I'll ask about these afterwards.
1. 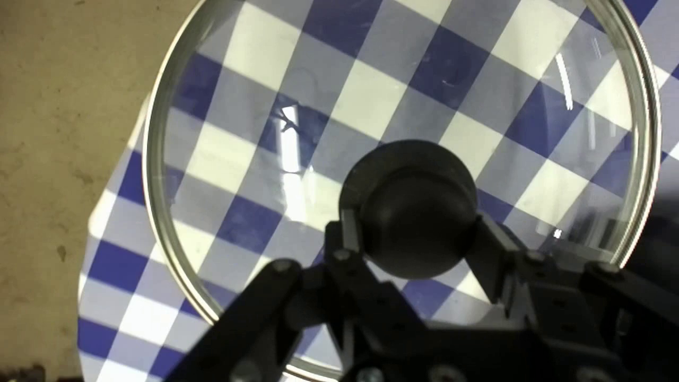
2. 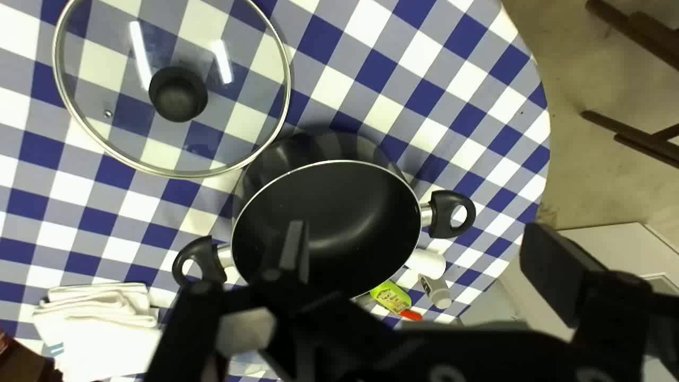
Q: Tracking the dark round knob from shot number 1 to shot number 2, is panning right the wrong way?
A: yes
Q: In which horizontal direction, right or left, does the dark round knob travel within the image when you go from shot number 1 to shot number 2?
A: left
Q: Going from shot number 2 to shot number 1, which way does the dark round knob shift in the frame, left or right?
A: right
